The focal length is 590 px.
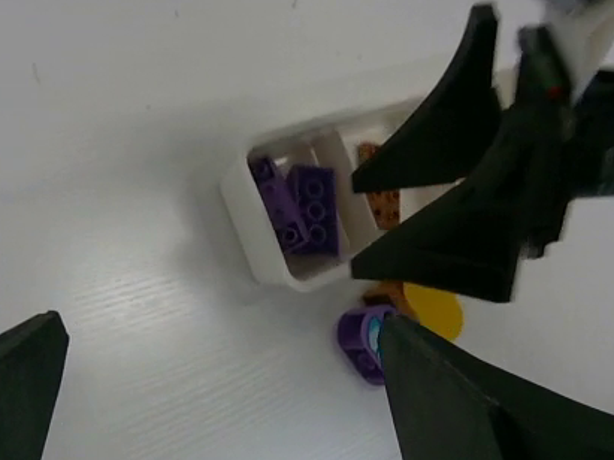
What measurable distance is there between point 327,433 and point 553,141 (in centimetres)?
25.6

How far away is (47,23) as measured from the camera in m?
0.356

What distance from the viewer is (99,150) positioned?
0.359m

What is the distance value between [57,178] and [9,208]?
3.3 centimetres

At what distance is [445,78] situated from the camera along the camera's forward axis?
318 millimetres

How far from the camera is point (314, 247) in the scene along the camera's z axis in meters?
0.396

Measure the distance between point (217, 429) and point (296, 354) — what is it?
75mm

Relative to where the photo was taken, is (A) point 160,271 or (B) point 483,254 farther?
(A) point 160,271

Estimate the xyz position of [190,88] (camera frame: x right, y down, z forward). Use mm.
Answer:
(-80, -97, 399)

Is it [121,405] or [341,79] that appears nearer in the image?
[121,405]

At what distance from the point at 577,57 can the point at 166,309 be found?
257 mm

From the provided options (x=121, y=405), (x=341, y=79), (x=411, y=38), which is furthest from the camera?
(x=411, y=38)

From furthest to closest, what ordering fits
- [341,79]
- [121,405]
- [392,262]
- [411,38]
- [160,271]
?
[411,38], [341,79], [160,271], [121,405], [392,262]

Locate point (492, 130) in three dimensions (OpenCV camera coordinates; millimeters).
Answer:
(100, -54, 333)

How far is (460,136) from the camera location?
1.103ft

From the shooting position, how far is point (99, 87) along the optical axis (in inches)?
14.42

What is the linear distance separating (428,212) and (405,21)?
28.7 centimetres

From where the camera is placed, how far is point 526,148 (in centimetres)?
24.0

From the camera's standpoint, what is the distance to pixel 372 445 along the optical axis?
1.375 feet

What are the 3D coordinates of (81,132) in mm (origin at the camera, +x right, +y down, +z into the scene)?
(-141, -61, 356)

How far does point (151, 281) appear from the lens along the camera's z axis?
0.361 m

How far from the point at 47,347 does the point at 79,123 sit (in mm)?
257
